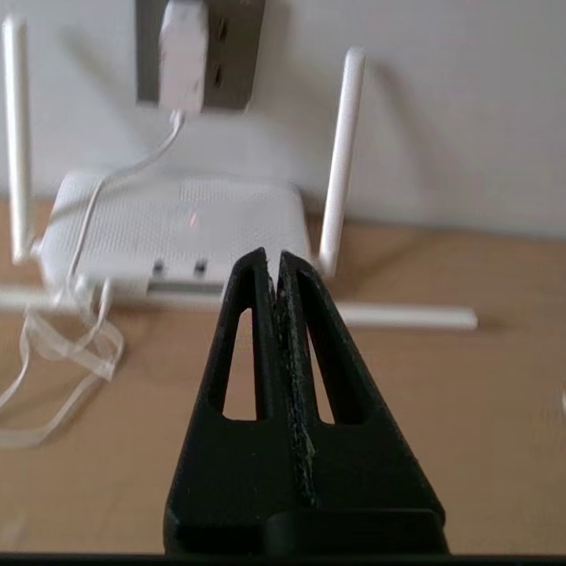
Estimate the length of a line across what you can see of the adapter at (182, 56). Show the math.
Physical size ≈ 3.3 cm
Opposite edges: (159, 56), (206, 57)
Size in the image = √((206 - 159)² + (57 - 56)²) = 47 px
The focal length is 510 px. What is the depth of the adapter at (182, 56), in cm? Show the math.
Depth = focal length × physical size / size in the image = 510 × 3.3 / 47 = 35.8 cm
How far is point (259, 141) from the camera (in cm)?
44.4
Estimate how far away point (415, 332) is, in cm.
42.0
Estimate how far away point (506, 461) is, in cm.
34.4
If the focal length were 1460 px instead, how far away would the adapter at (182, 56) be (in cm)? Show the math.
Depth = focal length × physical size / size in the image = 1460 × 3.3 / 47 = 102.5 cm
